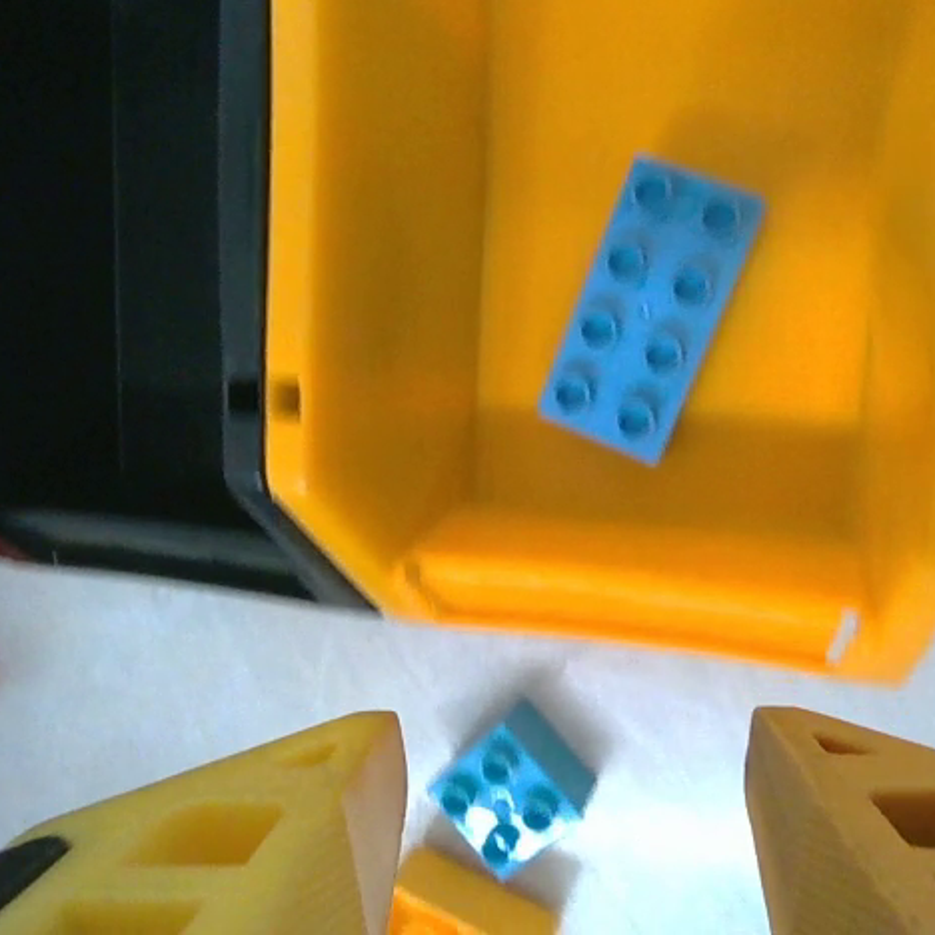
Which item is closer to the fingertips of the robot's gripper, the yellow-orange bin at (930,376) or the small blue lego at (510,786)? yellow-orange bin
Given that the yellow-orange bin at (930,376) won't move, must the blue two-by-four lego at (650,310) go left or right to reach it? right
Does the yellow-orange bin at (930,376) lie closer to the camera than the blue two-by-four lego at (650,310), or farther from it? closer
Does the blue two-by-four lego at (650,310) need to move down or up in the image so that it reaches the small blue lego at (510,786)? down
